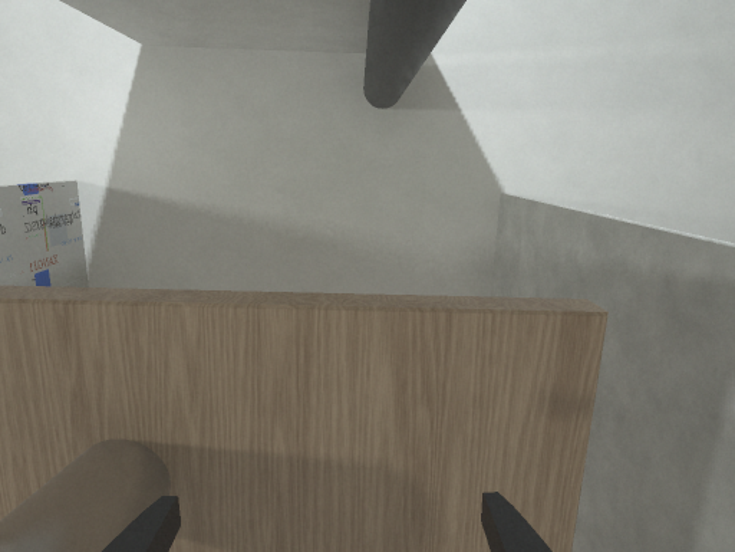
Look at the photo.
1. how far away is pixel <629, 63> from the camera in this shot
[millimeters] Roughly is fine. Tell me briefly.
1112 mm from the camera.
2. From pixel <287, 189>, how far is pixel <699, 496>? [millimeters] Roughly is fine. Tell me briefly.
Close to 963 mm.
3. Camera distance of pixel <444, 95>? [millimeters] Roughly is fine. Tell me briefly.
Maybe 1121 mm.
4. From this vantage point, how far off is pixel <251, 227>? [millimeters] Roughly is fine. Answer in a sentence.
That's 1184 mm.
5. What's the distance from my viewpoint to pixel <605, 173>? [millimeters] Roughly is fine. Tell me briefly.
1170 mm or so.
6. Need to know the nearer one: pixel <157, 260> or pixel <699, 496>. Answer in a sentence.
Pixel <699, 496> is in front.
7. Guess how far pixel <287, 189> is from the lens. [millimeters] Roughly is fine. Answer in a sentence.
Pixel <287, 189> sits about 1164 mm away.
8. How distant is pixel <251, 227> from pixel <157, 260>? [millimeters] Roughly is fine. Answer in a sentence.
They're about 253 mm apart.
